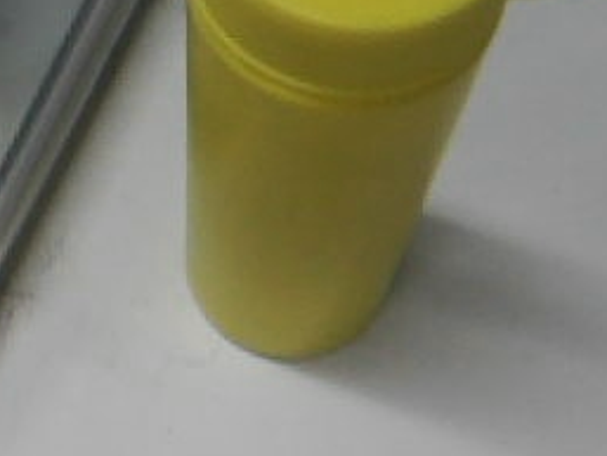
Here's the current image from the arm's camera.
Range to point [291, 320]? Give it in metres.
Roughly 0.327m.

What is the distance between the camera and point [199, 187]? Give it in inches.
About 11.4in.

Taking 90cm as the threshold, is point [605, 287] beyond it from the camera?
no

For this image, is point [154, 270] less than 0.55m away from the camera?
yes

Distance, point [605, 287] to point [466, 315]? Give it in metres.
Around 0.045m.

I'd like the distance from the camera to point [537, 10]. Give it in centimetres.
42.0cm from the camera.

